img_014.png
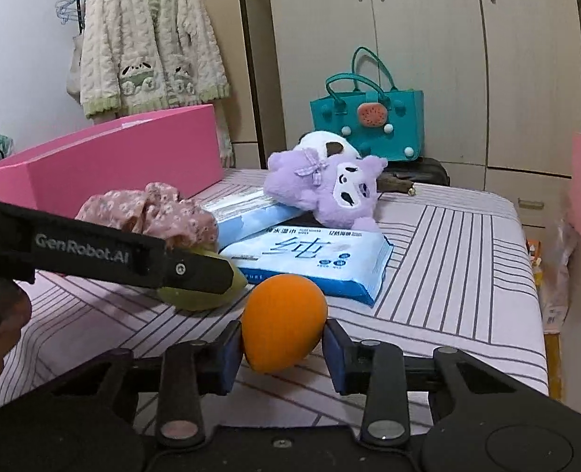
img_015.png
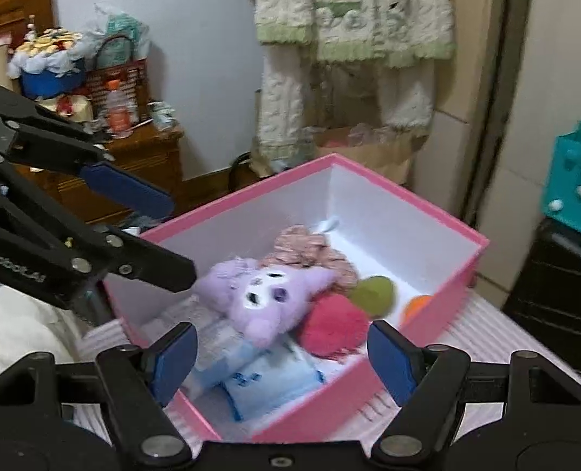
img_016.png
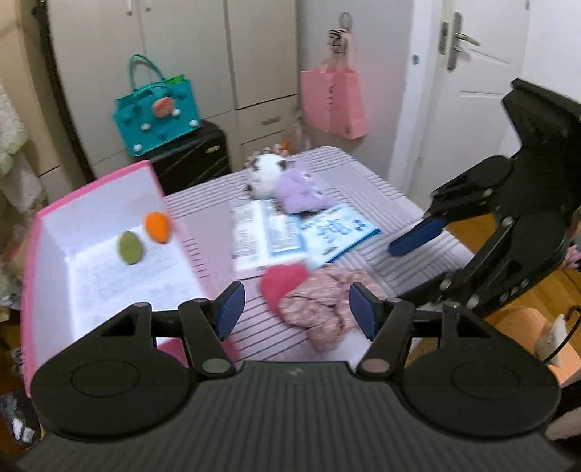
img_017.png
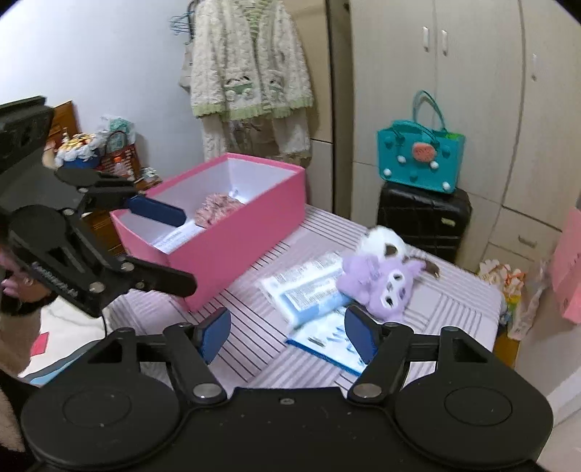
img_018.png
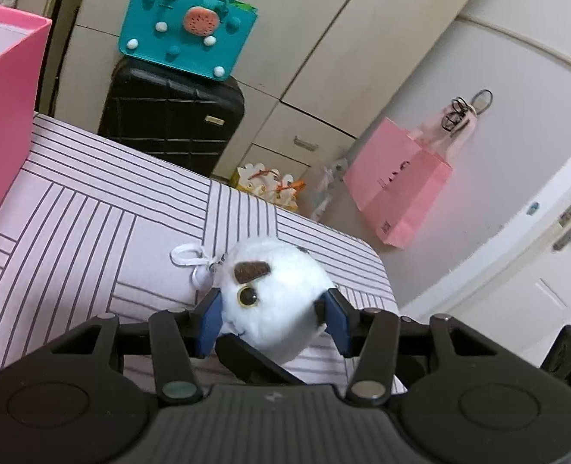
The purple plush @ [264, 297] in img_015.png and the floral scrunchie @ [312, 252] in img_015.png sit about 103 millimeters from each other.
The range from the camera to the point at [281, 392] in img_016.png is 51 millimeters.
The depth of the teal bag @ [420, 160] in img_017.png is 797 millimeters.
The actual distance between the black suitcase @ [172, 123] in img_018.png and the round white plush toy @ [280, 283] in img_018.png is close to 705 millimeters.
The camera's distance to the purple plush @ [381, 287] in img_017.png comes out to 316 millimeters.
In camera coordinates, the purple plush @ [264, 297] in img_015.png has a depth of 337 millimeters.
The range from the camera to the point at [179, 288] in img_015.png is 189 millimeters.
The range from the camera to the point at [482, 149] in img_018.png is 691 millimeters.
